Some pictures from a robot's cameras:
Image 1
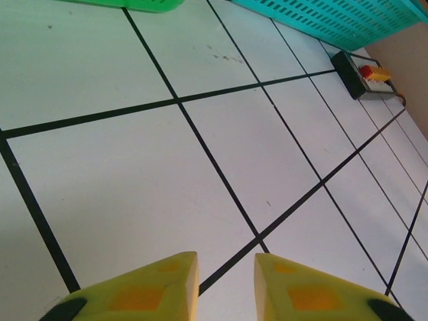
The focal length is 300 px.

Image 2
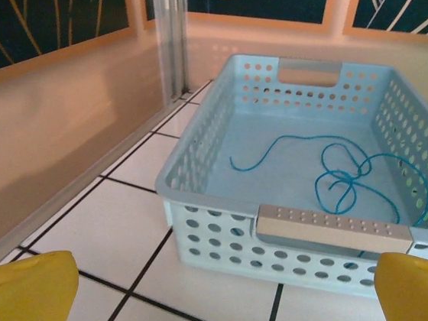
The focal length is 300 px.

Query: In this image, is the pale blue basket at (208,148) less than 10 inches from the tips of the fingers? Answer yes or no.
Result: Yes
